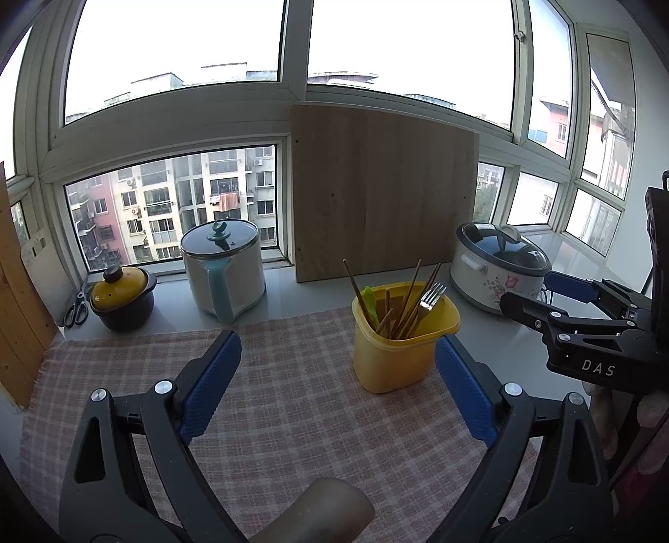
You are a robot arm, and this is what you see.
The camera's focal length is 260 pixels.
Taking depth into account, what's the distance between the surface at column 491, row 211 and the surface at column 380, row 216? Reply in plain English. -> It comes to 0.669 m.
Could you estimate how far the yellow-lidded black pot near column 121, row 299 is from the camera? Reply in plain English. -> Roughly 0.375 m.
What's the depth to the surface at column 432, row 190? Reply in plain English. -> The depth is 0.636 m.
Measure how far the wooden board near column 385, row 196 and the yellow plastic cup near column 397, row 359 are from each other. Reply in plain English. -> Estimated: 0.412 m.
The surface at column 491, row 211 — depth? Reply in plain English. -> Approximately 0.956 m.
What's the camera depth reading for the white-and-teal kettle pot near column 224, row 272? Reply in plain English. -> I'd say 0.409 m.
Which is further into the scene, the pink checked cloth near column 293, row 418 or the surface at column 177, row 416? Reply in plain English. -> The pink checked cloth near column 293, row 418 is further.
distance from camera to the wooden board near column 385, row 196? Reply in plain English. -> About 0.601 m from the camera.
